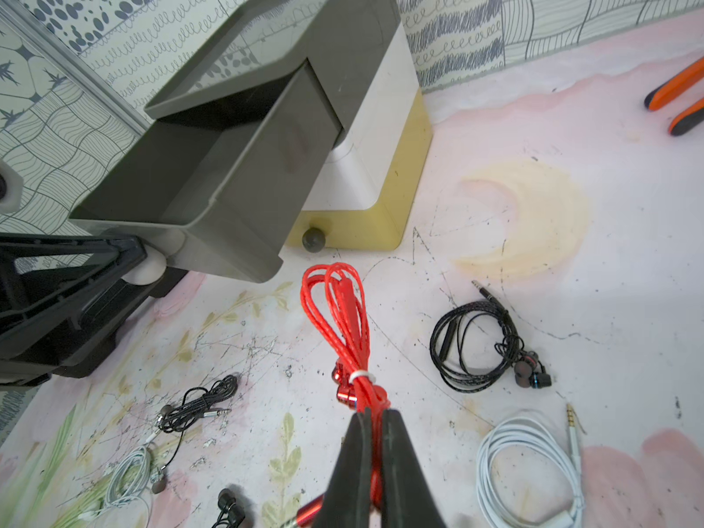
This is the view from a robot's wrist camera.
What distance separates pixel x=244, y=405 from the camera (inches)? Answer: 13.5 in
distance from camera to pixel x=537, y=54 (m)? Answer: 0.428 m
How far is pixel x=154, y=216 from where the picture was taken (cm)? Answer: 31.2 cm
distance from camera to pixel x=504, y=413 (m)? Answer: 0.225 m
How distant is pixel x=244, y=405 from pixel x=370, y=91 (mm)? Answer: 335 mm
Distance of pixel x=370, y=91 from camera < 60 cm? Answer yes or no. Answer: Yes
